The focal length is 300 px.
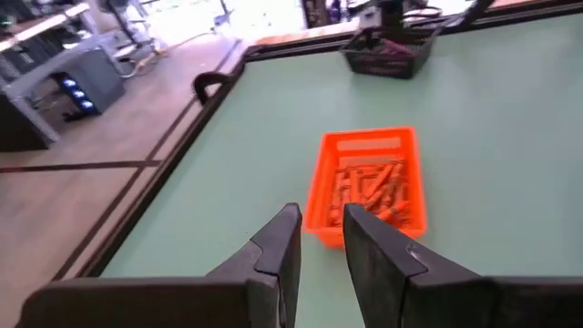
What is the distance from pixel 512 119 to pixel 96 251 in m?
0.610

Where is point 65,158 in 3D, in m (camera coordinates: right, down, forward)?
(-1.910, -0.069, 2.434)

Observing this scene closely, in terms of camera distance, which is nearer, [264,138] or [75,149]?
[264,138]

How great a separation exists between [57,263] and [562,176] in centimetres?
201.4

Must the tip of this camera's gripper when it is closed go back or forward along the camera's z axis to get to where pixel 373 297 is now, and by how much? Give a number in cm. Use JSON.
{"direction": "back", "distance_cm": 3.4}

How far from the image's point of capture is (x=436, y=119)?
0.450 meters

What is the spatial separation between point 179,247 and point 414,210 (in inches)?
11.67

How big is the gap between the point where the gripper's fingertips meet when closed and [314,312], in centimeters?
21.4

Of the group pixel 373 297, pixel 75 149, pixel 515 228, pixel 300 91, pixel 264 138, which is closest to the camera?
pixel 373 297

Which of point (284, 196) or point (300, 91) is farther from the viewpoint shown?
point (300, 91)

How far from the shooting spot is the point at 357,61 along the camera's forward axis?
0.596m

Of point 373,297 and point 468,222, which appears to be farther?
point 468,222

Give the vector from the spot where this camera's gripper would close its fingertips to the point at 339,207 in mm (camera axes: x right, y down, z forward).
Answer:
(45, 31, 251)

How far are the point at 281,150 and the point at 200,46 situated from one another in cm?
366.7

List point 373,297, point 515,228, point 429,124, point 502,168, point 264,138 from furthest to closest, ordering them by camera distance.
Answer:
1. point 264,138
2. point 429,124
3. point 502,168
4. point 515,228
5. point 373,297

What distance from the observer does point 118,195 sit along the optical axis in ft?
6.089

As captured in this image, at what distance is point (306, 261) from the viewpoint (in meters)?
0.329

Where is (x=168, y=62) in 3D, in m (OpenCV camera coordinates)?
(-1.527, -1.258, 3.552)

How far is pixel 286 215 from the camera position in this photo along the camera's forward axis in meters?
0.094

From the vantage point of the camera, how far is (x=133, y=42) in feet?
11.815

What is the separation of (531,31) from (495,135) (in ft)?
1.172

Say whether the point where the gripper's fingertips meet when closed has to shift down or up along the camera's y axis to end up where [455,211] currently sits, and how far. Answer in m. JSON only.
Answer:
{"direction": "down", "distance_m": 0.031}

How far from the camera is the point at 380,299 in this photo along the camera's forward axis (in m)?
0.071

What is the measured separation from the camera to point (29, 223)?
188.5 centimetres

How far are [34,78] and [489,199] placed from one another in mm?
3577

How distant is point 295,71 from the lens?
71.2cm

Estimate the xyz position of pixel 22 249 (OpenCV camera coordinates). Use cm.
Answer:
(-158.7, 48.4, 170.5)
